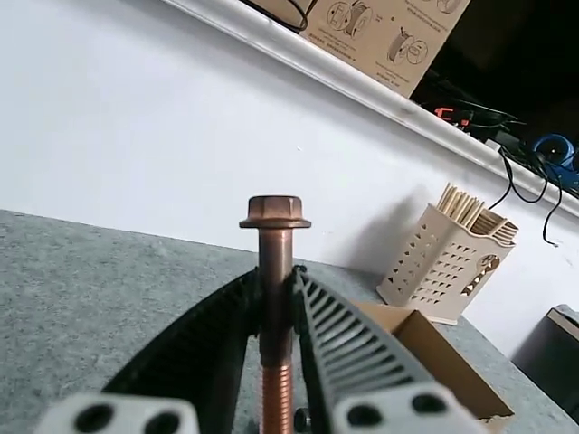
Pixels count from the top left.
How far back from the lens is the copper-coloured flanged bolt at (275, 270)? 0.115 m
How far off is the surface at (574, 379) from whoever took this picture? 1.077 m
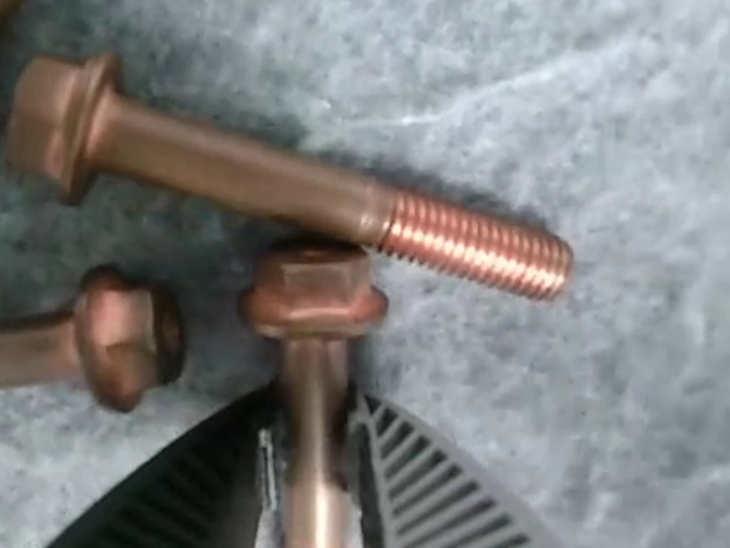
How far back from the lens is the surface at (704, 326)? 0.114 m
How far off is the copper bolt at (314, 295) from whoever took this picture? 0.099 m
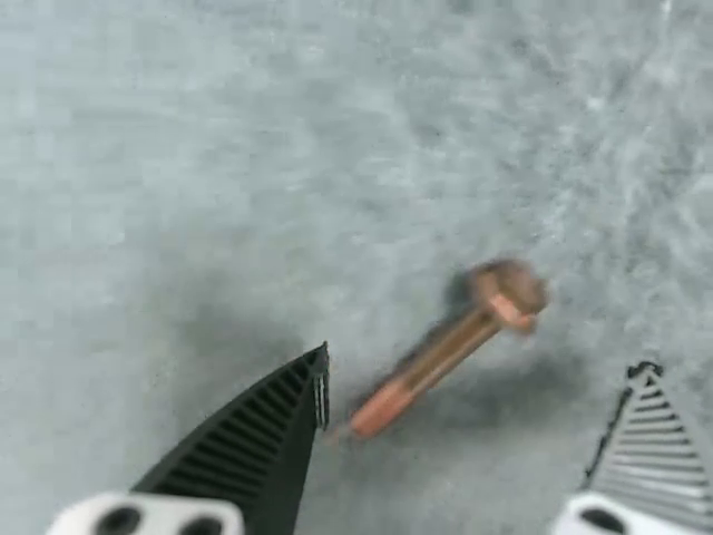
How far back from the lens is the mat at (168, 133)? 0.162 m
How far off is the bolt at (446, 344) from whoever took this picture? 0.138 m
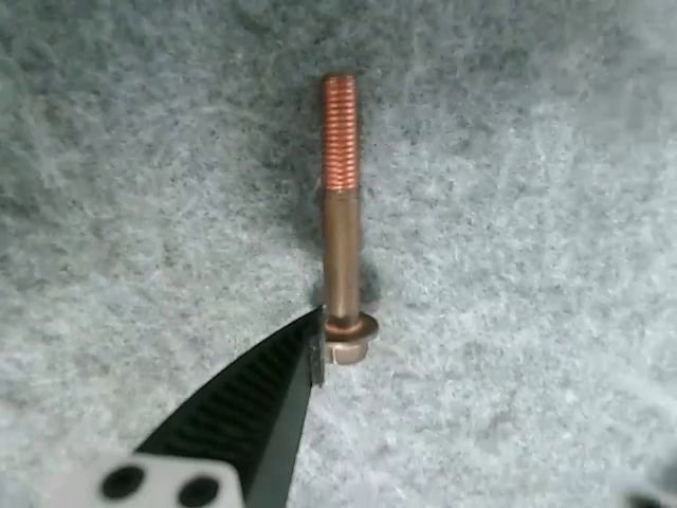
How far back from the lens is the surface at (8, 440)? 0.135 m
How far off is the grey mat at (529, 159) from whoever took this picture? 0.132 m
